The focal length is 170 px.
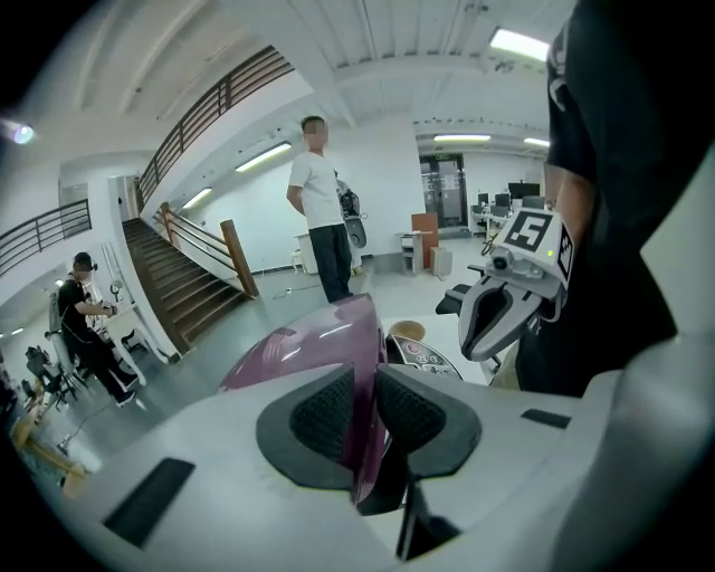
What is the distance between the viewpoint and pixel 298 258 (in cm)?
306.6

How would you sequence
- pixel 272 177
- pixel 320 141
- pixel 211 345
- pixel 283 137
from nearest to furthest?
pixel 320 141, pixel 211 345, pixel 283 137, pixel 272 177

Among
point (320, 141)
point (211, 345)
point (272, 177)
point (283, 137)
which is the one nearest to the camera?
point (320, 141)

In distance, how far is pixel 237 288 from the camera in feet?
7.868

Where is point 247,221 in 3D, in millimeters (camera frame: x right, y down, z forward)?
(-2546, -1402, 3222)

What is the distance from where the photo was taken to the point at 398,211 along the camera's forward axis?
9.205ft

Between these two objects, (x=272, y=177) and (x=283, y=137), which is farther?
(x=272, y=177)

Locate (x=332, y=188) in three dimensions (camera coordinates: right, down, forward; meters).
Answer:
(-0.234, -0.779, 1.245)

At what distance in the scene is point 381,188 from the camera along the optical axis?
267.3cm

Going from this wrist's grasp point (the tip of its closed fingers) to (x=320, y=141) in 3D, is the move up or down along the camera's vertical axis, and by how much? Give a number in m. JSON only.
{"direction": "up", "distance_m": 1.190}

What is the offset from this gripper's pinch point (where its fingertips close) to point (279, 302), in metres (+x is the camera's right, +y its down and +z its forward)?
(-1.134, 0.196, 2.078)

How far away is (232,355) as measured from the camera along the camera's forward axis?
51.30 inches

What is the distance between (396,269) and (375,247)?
1.870 ft

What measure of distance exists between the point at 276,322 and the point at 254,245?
262.6 cm

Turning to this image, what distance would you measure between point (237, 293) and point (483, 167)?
21.237 feet

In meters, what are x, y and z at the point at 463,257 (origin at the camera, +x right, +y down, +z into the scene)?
(2.061, -0.543, 3.092)

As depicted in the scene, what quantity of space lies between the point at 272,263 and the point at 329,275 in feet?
9.366

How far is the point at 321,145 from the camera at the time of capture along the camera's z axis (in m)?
1.107

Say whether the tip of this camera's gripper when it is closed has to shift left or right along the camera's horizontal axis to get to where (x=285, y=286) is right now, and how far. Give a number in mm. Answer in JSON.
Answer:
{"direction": "left", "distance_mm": 1277}

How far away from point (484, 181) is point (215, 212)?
282.26 inches

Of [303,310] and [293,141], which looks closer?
[303,310]

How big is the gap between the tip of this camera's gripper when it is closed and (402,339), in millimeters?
165

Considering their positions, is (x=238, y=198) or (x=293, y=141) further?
(x=238, y=198)

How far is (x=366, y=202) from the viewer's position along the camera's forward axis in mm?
2809

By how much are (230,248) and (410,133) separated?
11.233 feet

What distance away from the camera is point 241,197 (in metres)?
3.002

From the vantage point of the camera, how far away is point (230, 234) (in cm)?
207.3
